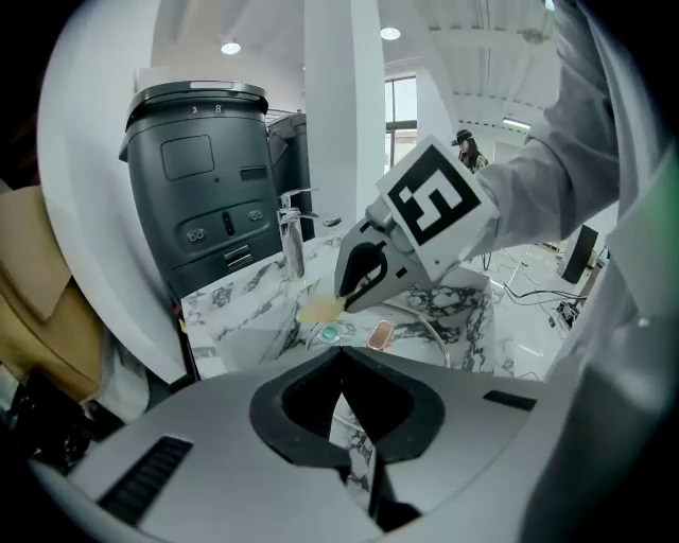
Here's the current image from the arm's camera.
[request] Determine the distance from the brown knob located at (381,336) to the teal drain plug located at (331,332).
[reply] 142 mm
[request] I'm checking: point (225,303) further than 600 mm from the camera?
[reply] no
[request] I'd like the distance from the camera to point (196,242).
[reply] 439 mm
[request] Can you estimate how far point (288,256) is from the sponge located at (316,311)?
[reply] 155 mm
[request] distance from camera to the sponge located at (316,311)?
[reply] 204 mm
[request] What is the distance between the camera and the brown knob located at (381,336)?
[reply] 280 mm
